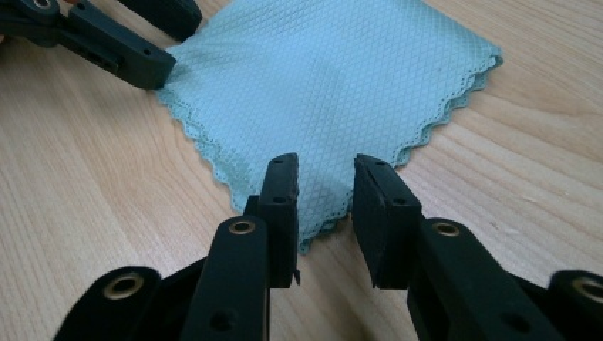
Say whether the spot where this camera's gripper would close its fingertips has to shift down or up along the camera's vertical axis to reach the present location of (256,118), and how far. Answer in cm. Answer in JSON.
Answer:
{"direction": "up", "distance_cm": 3.2}

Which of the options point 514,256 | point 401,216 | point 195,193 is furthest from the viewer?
point 195,193

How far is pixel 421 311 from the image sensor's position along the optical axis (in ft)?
0.221

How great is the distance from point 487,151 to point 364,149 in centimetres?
5.1

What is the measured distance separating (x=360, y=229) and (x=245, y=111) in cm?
7.9

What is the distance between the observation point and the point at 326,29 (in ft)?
0.512

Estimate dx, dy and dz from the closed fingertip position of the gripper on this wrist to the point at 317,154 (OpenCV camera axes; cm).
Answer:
(-0.2, -1.5, 0.3)

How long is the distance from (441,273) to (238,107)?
112 mm

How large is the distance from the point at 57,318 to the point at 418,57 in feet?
0.589

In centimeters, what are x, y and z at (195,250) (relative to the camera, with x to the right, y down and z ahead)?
(-3.9, 3.0, 11.5)

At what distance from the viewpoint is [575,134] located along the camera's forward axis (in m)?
0.122

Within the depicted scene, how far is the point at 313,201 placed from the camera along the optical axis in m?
0.105

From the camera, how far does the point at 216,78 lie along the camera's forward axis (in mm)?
152

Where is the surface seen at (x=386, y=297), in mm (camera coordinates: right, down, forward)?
(28, 42, 101)

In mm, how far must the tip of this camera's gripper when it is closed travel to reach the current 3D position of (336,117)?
38

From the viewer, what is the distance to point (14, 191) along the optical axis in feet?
0.445

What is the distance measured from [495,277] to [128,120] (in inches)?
6.17

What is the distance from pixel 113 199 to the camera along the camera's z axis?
0.129m

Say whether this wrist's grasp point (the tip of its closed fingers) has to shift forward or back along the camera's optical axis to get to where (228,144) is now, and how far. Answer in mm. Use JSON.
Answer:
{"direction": "forward", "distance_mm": 21}

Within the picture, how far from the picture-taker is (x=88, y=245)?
0.395 ft

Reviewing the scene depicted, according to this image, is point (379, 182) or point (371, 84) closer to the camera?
point (379, 182)

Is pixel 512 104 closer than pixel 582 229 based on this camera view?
No

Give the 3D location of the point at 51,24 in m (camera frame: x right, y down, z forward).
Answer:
(-0.096, -0.057, 0.118)

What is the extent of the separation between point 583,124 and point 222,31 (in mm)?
168

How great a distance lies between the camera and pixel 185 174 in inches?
5.17

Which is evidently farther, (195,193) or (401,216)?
(195,193)

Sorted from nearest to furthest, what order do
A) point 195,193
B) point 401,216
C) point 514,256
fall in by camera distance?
1. point 401,216
2. point 514,256
3. point 195,193
